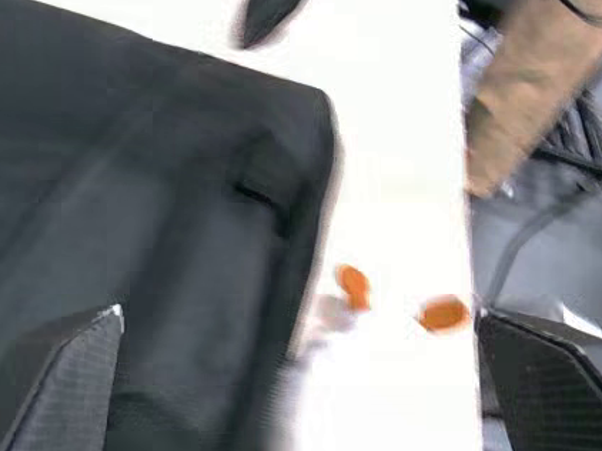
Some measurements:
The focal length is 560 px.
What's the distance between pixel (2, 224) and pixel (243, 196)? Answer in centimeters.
11.7cm.
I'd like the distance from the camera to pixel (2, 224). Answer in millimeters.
235mm.
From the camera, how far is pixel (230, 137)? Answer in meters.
0.315m.
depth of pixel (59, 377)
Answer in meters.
0.067m.
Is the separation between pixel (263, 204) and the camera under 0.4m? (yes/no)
Yes.
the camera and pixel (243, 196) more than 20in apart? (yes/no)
No.
